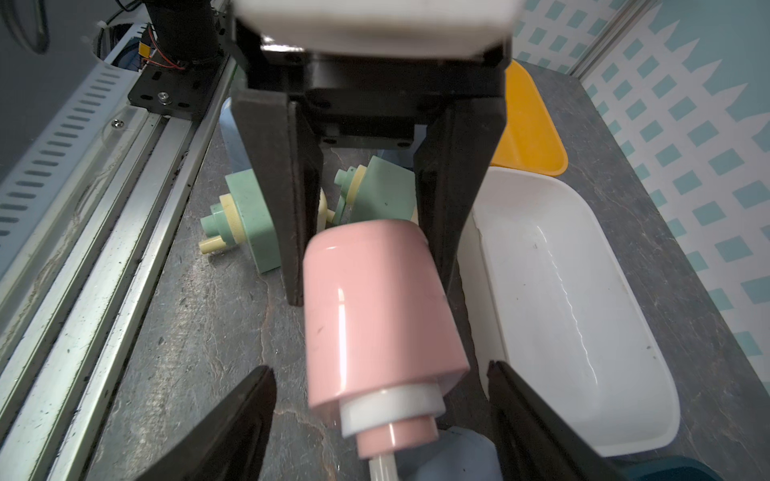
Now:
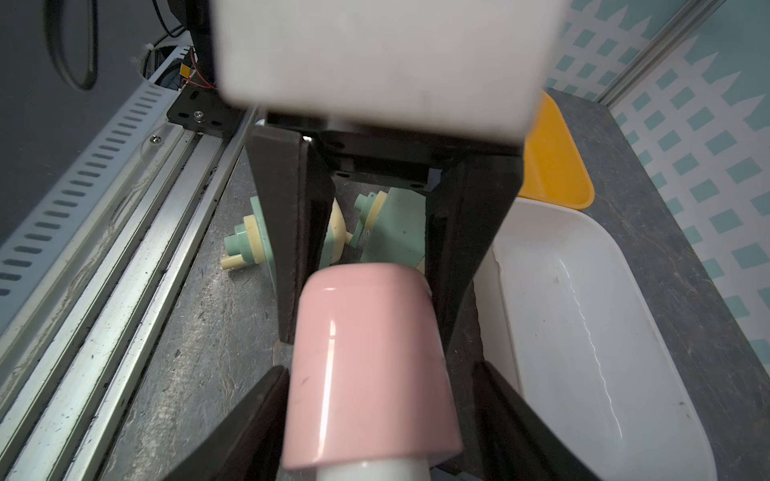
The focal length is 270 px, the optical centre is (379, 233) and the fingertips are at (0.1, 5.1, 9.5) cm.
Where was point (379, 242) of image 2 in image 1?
[362, 215]
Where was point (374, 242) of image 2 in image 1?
[357, 216]
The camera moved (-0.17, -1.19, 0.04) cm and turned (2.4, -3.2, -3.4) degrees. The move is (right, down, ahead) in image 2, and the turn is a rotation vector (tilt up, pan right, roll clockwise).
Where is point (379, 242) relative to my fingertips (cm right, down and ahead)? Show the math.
In image 1: (362, 215)
Lens distortion: small, but non-square pixels can throw off triangulation
Depth ≈ 23.5 cm
Right of the camera = (x - centre x) * depth / focal length = (379 - 379) * 23.5 / 270 = 0.0 cm
Down from the camera = (y - centre y) * depth / focal length = (242 - 233) * 23.5 / 270 = 0.8 cm
Offset = (right, down, depth) - fingertips = (0.0, 0.8, 23.5) - (0.1, 5.1, 9.5) = (-0.1, -4.3, 14.0) cm
Between the fingers? no
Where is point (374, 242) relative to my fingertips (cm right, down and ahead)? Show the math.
In image 1: (357, 216)
Lens distortion: small, but non-square pixels can throw off triangulation
Depth ≈ 23.8 cm
Right of the camera = (x - centre x) * depth / focal length = (374 - 379) * 23.8 / 270 = -0.4 cm
Down from the camera = (y - centre y) * depth / focal length = (242 - 233) * 23.8 / 270 = 0.8 cm
Offset = (right, down, depth) - fingertips = (-0.4, 0.8, 23.8) - (0.1, 5.1, 9.5) = (-0.5, -4.3, 14.3) cm
Between the fingers? no
